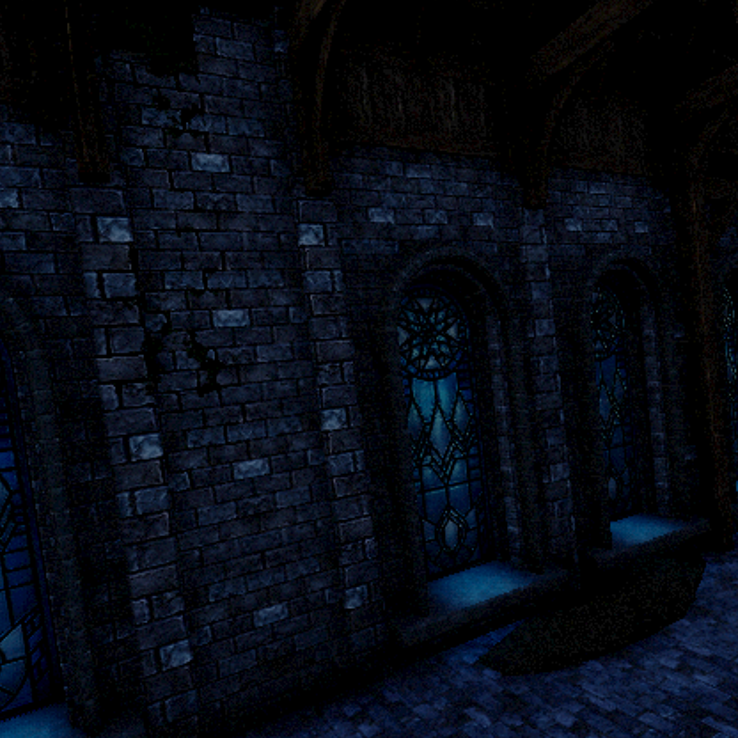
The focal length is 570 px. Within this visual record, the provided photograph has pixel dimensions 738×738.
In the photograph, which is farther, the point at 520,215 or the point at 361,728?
the point at 520,215

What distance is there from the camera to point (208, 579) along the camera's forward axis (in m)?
5.47

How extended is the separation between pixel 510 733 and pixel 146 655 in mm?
3358

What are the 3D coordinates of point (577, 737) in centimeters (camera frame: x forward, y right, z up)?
(460, 182, -322)

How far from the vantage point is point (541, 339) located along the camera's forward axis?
739cm

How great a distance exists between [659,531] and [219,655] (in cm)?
624

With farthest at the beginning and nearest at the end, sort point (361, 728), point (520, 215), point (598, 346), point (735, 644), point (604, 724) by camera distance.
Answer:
1. point (598, 346)
2. point (520, 215)
3. point (735, 644)
4. point (361, 728)
5. point (604, 724)

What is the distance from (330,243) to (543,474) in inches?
158

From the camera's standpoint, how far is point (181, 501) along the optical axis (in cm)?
543

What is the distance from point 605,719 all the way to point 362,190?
19.2ft

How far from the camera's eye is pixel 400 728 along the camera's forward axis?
202 inches

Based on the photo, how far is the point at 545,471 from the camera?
23.9 feet

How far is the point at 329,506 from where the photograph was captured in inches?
238

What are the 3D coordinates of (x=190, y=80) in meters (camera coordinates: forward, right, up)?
(5.79, -1.67, 2.71)

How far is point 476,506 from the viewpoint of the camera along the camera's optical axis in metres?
7.32

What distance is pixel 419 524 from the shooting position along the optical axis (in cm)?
643

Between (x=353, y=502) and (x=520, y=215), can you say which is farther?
(x=520, y=215)

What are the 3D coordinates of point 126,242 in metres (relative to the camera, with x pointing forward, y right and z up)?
(5.37, -2.13, 1.11)

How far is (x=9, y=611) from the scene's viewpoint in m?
5.14

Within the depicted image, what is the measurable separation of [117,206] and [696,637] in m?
7.41

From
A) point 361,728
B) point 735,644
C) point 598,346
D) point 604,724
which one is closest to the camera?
point 604,724

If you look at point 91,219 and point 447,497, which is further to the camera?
point 447,497

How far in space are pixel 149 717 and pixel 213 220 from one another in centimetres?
466
